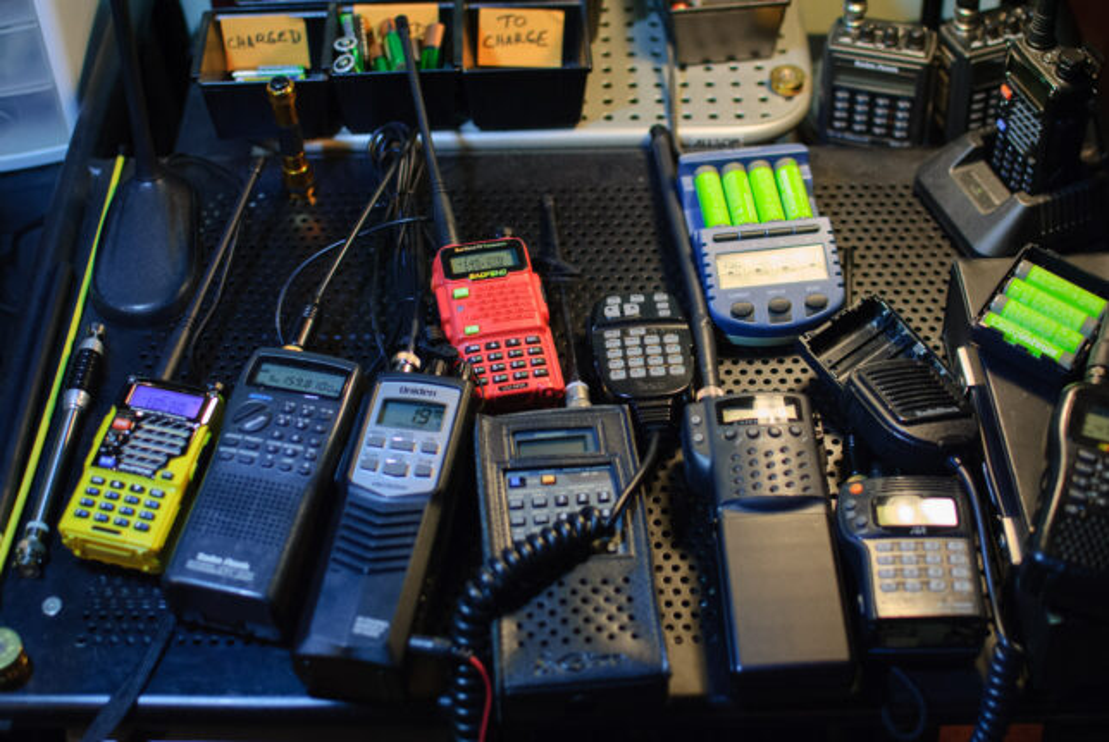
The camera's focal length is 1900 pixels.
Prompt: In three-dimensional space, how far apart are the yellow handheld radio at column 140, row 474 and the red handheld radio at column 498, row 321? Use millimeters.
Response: 209

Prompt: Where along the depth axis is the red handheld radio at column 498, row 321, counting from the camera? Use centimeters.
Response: 103.3

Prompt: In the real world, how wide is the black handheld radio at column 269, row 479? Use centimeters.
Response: 5.7

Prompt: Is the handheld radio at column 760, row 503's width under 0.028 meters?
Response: Nope.

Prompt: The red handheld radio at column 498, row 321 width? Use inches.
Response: 2.2

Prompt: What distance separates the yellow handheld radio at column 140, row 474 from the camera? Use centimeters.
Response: 96.3

